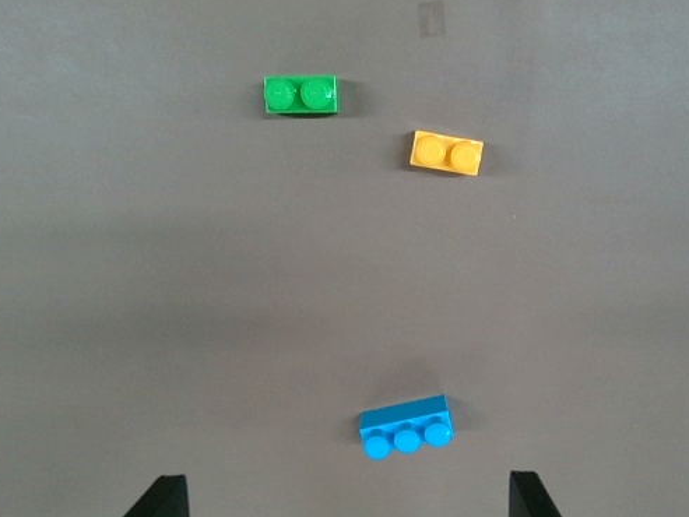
1. I'm the arm. In my wrist camera, how far is the green brick above or below where I'm pointing? I need it in cm.
19.3 up
2. How far is the block @ column 401, row 426 laterally from where the fingertips are? I need it in cm.
2.6 to the right
3. How far is the block @ column 401, row 426 beyond where the jaws currently end, along the gripper axis? I need it in cm.
38.2
